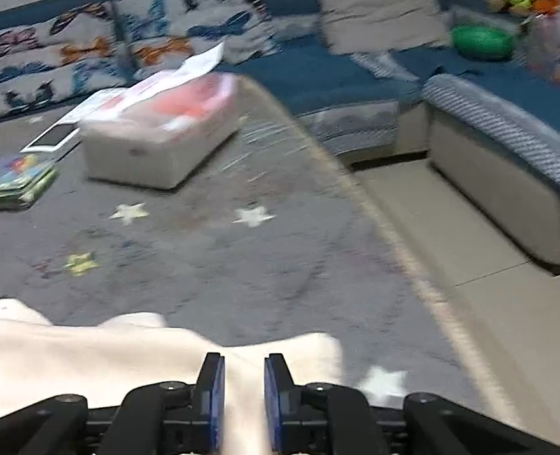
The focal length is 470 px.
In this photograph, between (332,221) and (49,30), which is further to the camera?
(49,30)

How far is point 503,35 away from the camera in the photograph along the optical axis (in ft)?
5.635

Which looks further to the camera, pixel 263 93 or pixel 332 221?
pixel 263 93

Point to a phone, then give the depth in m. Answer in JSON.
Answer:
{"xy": [51, 137], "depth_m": 0.417}

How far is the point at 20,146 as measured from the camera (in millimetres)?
443

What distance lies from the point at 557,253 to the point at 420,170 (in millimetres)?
630

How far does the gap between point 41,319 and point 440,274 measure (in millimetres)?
222

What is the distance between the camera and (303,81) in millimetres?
1584

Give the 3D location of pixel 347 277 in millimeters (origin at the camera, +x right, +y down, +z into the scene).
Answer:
(38, 28, 262)

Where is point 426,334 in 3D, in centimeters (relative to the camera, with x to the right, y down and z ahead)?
(7.4, 5.3, 22.6)

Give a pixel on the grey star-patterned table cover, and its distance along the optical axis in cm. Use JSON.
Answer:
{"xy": [191, 255], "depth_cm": 28.3}

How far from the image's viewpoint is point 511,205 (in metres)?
1.288

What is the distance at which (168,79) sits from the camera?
0.376 m

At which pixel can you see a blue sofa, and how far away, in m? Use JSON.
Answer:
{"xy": [370, 77], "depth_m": 1.601}

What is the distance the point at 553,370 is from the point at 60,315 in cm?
108.5

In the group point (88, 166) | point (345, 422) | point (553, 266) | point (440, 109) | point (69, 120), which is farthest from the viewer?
point (440, 109)

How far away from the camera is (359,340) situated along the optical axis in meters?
0.225

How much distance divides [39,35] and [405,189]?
1.502m

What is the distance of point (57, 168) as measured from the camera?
1.254 ft

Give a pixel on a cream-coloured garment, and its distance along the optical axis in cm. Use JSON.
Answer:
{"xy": [0, 370], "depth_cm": 17.9}

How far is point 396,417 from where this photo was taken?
0.087m
